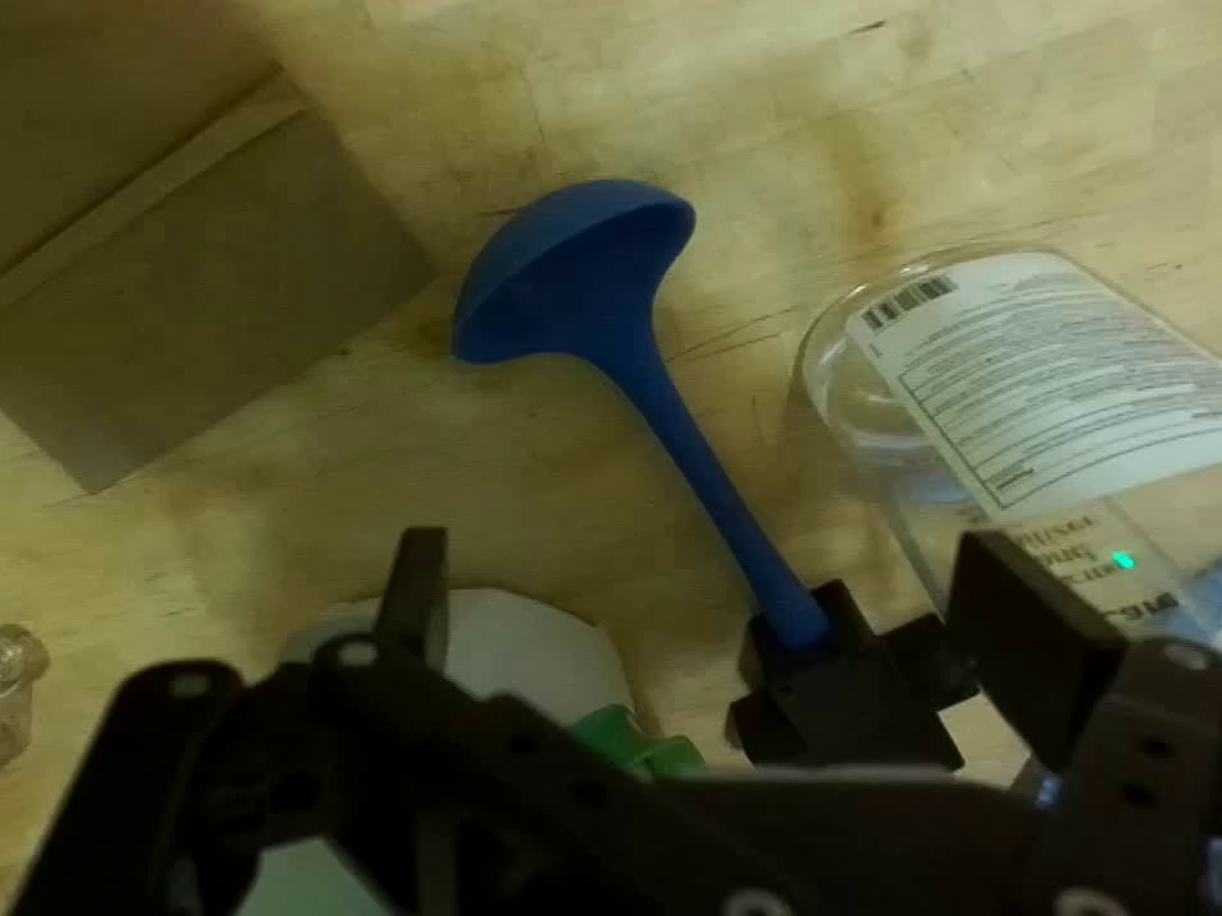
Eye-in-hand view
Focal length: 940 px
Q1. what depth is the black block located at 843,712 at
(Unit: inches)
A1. 14.7 in

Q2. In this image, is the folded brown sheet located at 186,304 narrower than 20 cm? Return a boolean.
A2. true

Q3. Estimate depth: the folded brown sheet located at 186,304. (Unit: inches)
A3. 13.0 in

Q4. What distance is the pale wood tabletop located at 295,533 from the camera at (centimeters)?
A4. 38.4 cm

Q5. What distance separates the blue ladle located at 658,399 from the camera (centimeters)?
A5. 33.6 cm

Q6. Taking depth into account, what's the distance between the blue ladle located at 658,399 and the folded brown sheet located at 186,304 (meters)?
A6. 0.170 m

